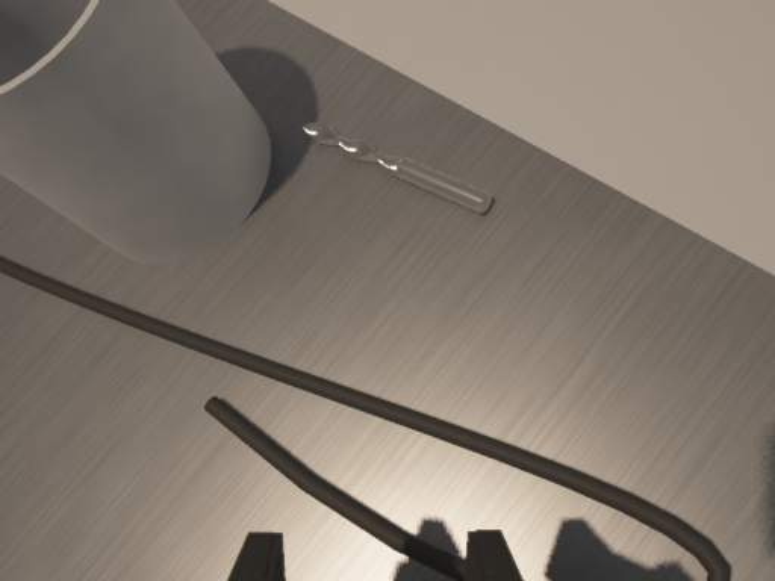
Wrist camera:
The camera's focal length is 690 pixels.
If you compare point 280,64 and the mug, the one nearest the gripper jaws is the mug.
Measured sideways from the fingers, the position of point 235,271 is 5.7 centimetres left.
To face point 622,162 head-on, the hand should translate 9.2 centimetres right and 6.5 centimetres up.
